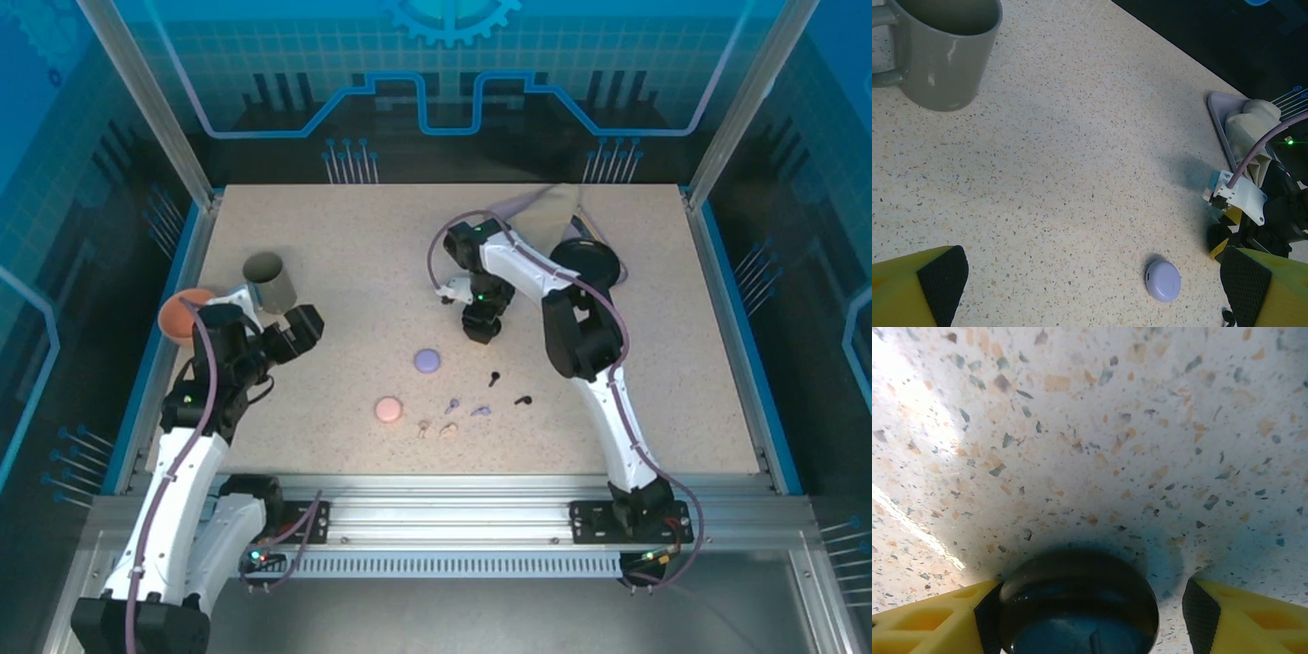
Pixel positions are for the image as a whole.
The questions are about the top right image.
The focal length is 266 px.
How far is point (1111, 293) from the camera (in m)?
0.303
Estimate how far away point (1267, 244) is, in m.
0.327
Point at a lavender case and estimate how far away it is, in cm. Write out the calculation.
Location: (1163, 279)
Edges: (1162, 260), (1162, 301)
Apparent size = 301 − 260 = 41 px
True size ≈ 4.9 cm
Depth = focal length × true size / apparent size = 266 × 4.9 / 41 = 31.8 cm
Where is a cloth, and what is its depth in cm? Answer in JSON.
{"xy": [1243, 125], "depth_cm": 54.0}
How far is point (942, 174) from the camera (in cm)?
25.8
